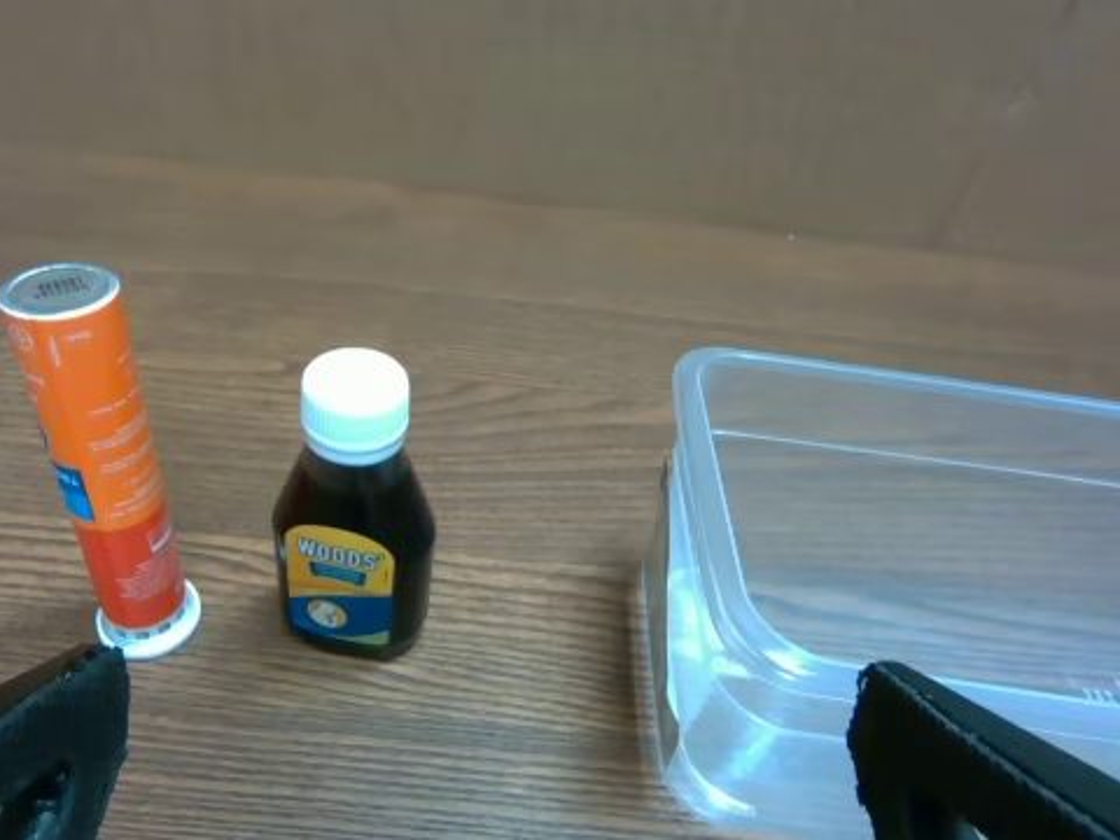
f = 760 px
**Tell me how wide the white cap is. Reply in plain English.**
About 2.8 centimeters.

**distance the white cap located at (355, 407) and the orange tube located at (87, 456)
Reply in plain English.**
I'd say 7.1 centimeters.

